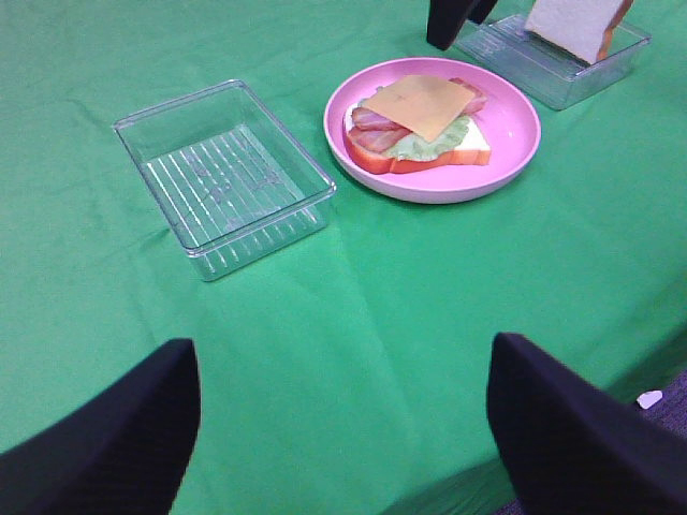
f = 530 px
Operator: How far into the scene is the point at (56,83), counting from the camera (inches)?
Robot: Maybe 24.6 in.
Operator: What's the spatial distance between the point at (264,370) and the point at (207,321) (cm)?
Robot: The distance is about 6.3 cm.
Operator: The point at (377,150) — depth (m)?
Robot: I'd say 0.497 m.
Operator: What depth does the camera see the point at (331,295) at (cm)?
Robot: 42.6 cm.
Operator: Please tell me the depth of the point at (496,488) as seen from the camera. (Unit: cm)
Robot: The point at (496,488) sits about 37.8 cm away.
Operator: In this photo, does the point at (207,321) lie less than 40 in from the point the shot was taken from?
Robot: Yes
